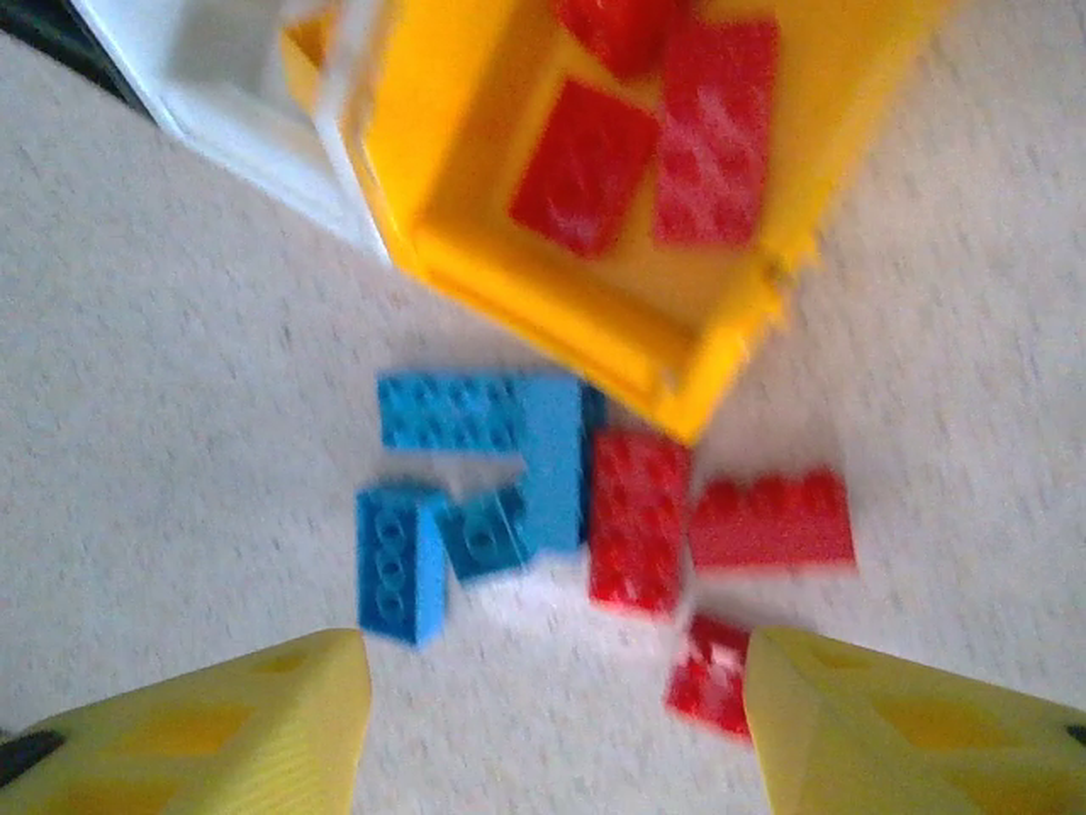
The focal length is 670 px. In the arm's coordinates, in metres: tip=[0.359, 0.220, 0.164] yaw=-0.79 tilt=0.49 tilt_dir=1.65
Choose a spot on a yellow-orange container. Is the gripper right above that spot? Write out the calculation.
Yellow-orange container: pixel (459, 84)
Going straight down, the gripper lands at: (720, 451)
Gap right in the image ≈ -0.070 m
Gap up in the image ≈ 0.116 m
Image right, in the arm's axes = (cos(yaw), sin(yaw)) = (cos(-0.79), sin(-0.79)) = (0.704, -0.710)
Image up, in the arm's axes = (-sin(yaw), cos(yaw)) = (0.710, 0.704)
Move = gap right × image right + gap up × image up = -0.070 × (0.704, -0.710) + 0.116 × (0.710, 0.704) = (0.033, 0.131) m
New position = tip + move = (0.359, 0.220) + (0.033, 0.131) = (0.392, 0.351) m
Distance to move = √(0.033² + 0.131²) = 0.135 m
Lined up (within 0.02 m)? 0.135 ≥ 0.02, so no
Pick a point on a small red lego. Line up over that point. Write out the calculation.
Small red lego: pixel (638, 467)
Going straight down, the gripper lands at: (720, 451)
Gap right in the image ≈ -0.024 m
Gap up in the image ≈ -0.003 m
Image right, in the arm's axes = (cos(yaw), sin(yaw)) = (cos(-0.79), sin(-0.79)) = (0.704, -0.710)
Image up, in the arm's axes = (-sin(yaw), cos(yaw)) = (0.710, 0.704)
Move = gap right × image right + gap up × image up = -0.024 × (0.704, -0.710) + (-0.003) × (0.710, 0.704) = (-0.019, 0.015) m
New position = tip + move = (0.359, 0.220) + (-0.019, 0.015) = (0.340, 0.235) m
Distance to move = √((-0.019)² + 0.015²) = 0.024 m
Lined up before moving (within 0.02 m)? 0.024 ≥ 0.02, so no
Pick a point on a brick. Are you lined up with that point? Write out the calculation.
Brick: pixel (401, 559)
Going straight down, the gripper lands at: (720, 451)
Gap right in the image ≈ -0.123 m
Gap up in the image ≈ -0.049 m
Image right, in the arm's axes = (cos(yaw), sin(yaw)) = (cos(-0.79), sin(-0.79)) = (0.704, -0.710)
Image up, in the arm's axes = (-sin(yaw), cos(yaw)) = (0.710, 0.704)
Move = gap right × image right + gap up × image up = -0.123 × (0.704, -0.710) + (-0.049) × (0.710, 0.704) = (-0.121, 0.053) m
New position = tip + move = (0.359, 0.220) + (-0.121, 0.053) = (0.238, 0.273) m
Distance to move = √((-0.121)² + 0.053²) = 0.132 m
Lined up (within 0.02 m)? 0.132 ≥ 0.02, so no
